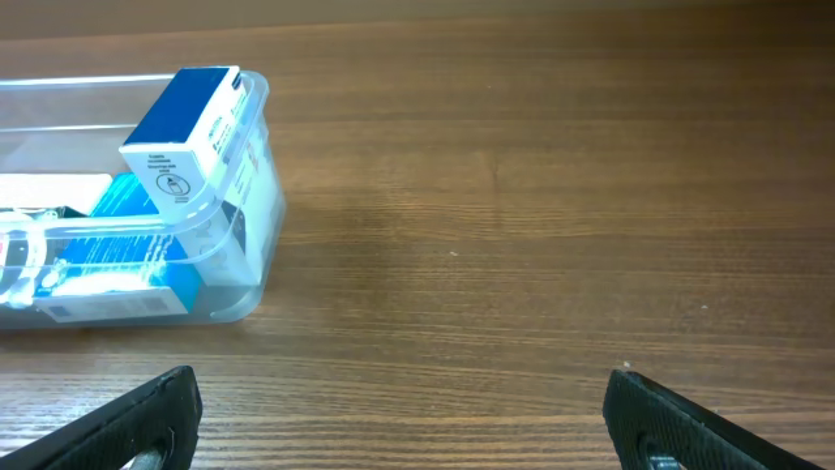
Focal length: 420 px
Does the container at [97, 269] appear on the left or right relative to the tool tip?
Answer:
left
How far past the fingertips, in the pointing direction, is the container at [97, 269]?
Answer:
12.5 cm
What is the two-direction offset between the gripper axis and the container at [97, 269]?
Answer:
17.2 cm to the left; 4.1 cm down
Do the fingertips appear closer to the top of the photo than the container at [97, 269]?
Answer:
no
